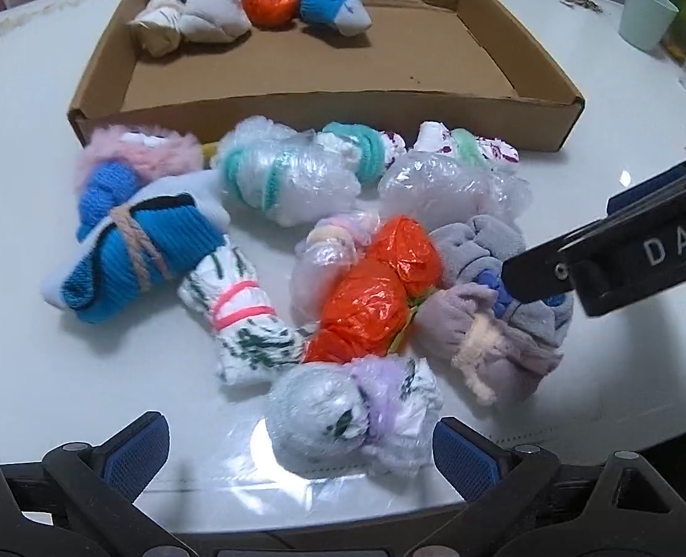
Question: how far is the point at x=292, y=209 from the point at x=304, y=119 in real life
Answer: It comes to 74 mm.

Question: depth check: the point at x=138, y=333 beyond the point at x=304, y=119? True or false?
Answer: False.

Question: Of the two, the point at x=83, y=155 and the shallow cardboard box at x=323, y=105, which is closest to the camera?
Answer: The point at x=83, y=155, I think.

